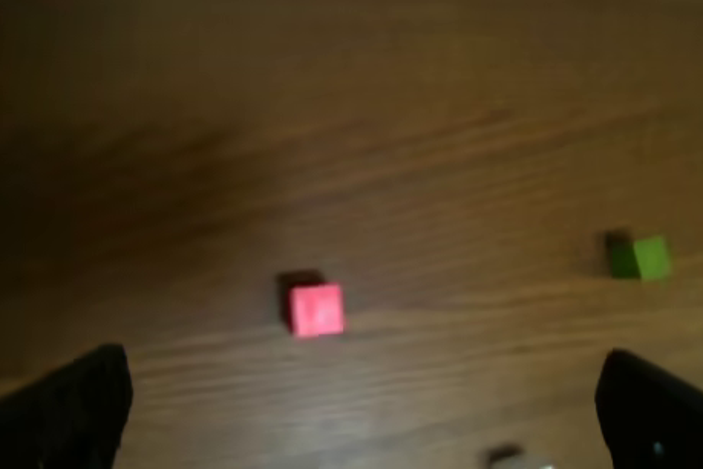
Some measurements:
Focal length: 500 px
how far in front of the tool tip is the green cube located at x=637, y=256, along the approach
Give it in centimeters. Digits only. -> 22.1
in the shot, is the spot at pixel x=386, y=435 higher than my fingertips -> no
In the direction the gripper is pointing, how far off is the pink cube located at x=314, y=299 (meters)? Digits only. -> 0.144
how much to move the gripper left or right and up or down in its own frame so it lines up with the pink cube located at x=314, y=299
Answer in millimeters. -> left: 32, then down: 98
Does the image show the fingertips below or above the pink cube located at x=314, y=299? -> below
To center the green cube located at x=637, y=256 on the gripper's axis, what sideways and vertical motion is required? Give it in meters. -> right: 0.176, then down: 0.112
